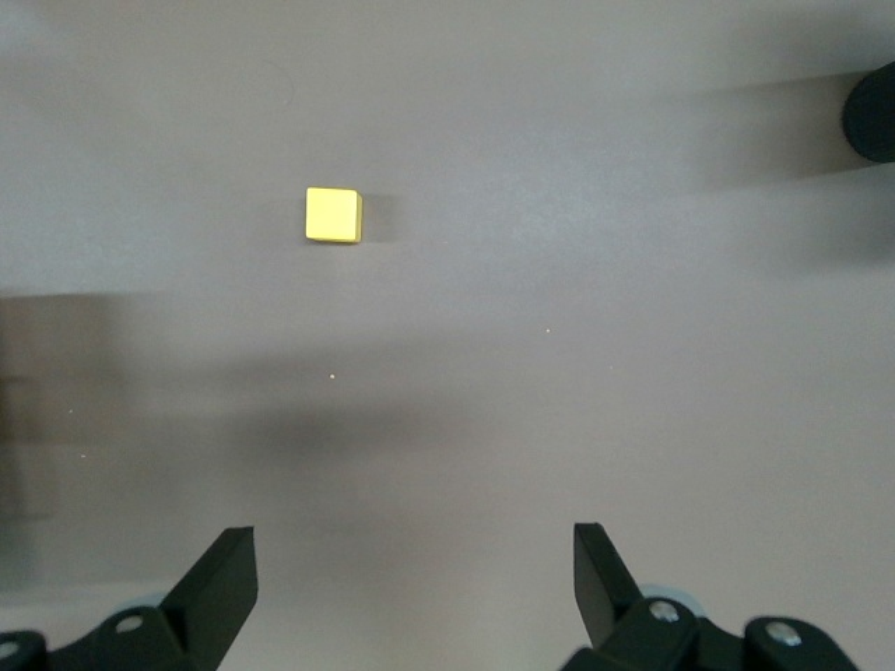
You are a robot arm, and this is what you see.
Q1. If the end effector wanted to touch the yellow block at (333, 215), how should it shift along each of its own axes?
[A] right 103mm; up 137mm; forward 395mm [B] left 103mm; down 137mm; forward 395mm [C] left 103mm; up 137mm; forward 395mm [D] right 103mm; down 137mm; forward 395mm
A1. [C] left 103mm; up 137mm; forward 395mm

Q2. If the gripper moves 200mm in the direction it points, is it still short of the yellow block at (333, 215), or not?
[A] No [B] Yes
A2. [B] Yes

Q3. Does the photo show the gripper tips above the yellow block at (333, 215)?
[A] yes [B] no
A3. [B] no

